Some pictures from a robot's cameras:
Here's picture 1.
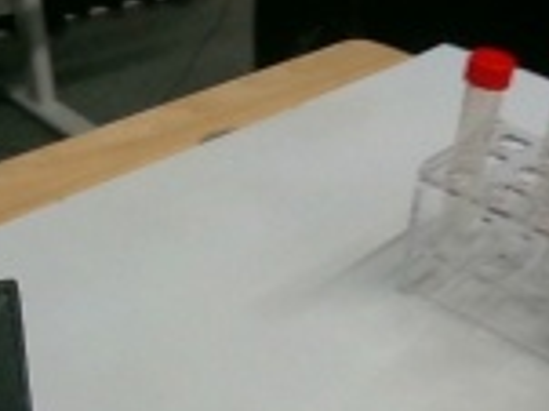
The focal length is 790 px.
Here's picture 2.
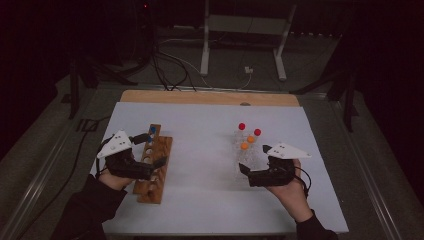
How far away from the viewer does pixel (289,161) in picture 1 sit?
The depth is 527 millimetres.
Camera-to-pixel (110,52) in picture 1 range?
Pixel (110,52) in picture 1 sits about 2378 millimetres away.
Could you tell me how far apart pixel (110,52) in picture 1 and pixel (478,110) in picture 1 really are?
Somewhere around 2139 millimetres.
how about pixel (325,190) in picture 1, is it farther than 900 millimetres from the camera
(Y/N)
N.
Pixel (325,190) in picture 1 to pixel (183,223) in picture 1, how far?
93 millimetres or so.
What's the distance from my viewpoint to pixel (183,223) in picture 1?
I'd say 460 millimetres.
